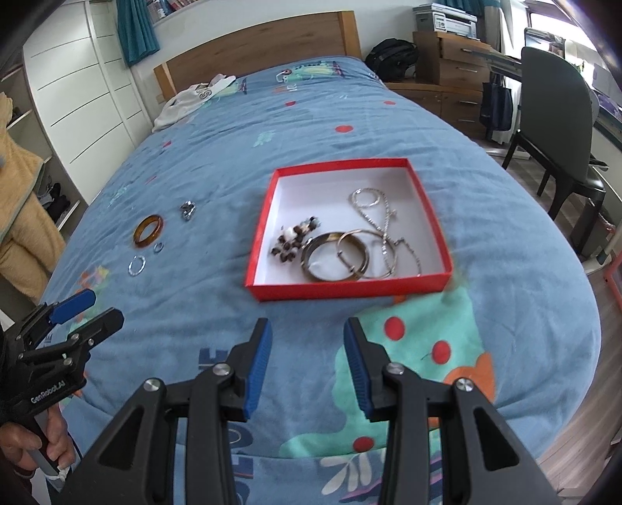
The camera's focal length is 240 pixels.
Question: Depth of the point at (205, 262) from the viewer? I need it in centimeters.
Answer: Roughly 31 centimeters.

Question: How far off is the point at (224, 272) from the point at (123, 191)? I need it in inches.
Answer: They're about 26 inches apart.

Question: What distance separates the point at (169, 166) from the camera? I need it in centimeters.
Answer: Roughly 58 centimeters.

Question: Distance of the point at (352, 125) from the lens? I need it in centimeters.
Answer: 51 centimeters, roughly.

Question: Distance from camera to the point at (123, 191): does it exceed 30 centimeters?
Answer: Yes

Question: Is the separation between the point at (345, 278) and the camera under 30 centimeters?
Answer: Yes

